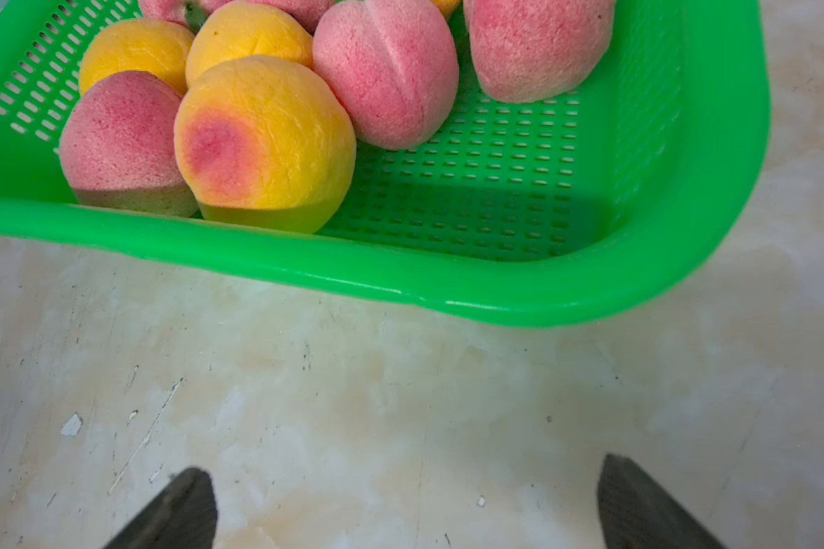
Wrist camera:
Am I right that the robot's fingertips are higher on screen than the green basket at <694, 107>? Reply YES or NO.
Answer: NO
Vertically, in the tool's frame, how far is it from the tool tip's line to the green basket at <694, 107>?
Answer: 5.5cm up
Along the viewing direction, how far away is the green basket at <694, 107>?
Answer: Approx. 13.7cm
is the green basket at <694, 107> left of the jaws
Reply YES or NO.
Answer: NO
